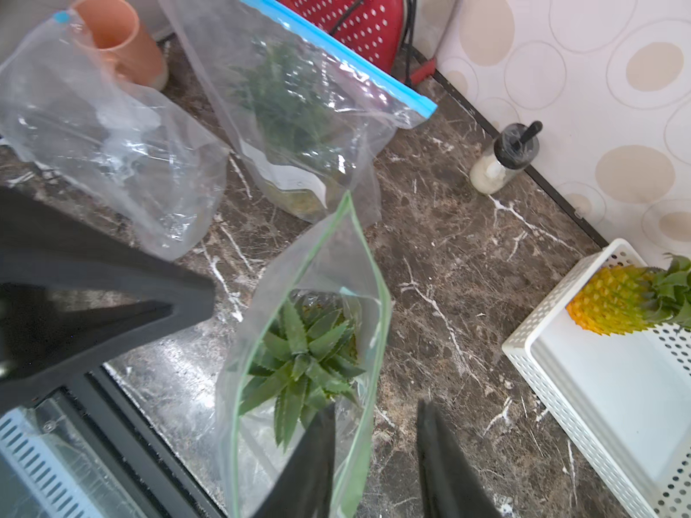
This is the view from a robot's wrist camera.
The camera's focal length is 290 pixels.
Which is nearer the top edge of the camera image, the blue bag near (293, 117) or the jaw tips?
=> The blue bag near (293, 117).
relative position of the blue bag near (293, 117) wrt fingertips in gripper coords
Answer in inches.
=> Left by 2.9in / up by 3.0in / forward by 8.3in.
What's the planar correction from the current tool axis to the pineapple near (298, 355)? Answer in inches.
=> Left by 2.5in / down by 3.1in.
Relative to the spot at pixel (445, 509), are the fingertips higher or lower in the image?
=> Higher.
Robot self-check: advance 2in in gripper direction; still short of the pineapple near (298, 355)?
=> Yes.
